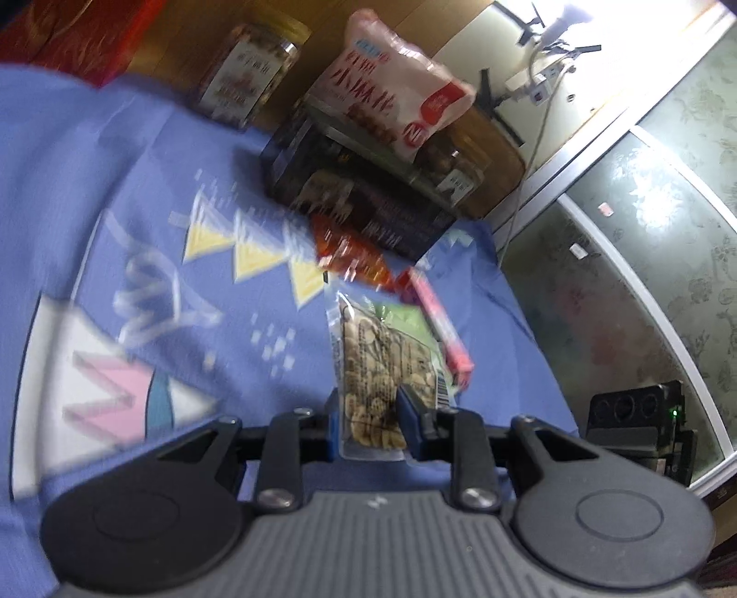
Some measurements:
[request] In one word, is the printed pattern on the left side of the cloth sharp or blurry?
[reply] Blurry
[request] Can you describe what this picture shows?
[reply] A black gripper reaches over a patterned blue cloth toward a clear packet of brown food, with other snack packages, jars and a dark box behind it.
[request] Determine whether the pink-and-white snack bag at (387, 92) is positioned at a distance of less than 100 cm from the camera. Reply YES or NO.
[reply] YES
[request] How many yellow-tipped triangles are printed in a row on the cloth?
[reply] Three triangles
